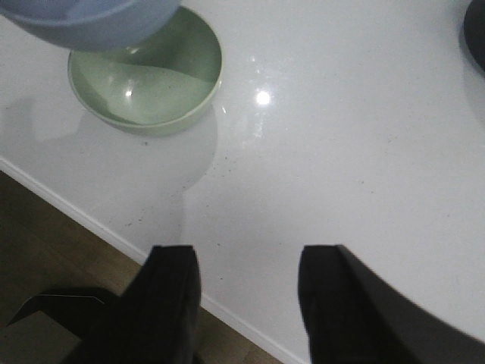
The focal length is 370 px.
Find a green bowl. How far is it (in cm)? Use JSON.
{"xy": [150, 87], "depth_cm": 37.4}
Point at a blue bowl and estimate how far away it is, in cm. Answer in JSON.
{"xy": [73, 24], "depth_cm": 21.5}
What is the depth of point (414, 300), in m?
0.317
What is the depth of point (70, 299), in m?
0.985
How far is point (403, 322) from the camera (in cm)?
7.3
